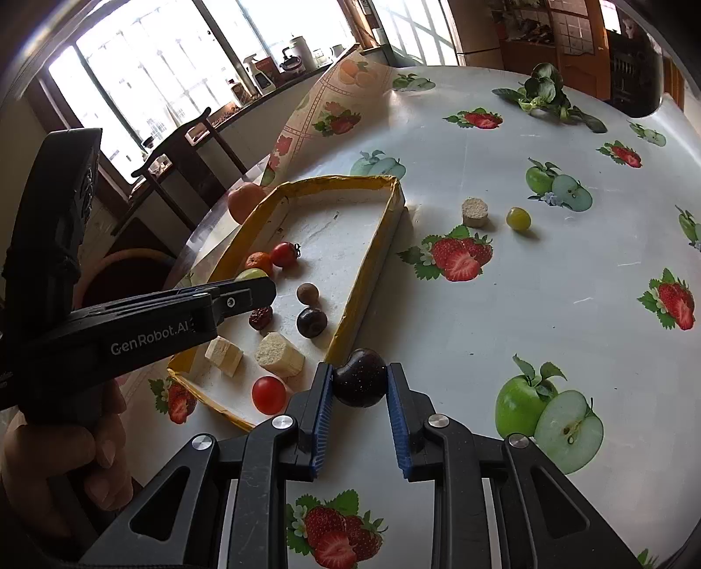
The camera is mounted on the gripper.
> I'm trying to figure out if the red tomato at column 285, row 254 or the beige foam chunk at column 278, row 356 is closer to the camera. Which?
Looking at the red tomato at column 285, row 254 and the beige foam chunk at column 278, row 356, what sits nearer the lens is the beige foam chunk.
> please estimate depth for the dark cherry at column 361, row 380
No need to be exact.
In camera coordinates, the dark cherry at column 361, row 380 has a depth of 4 in.
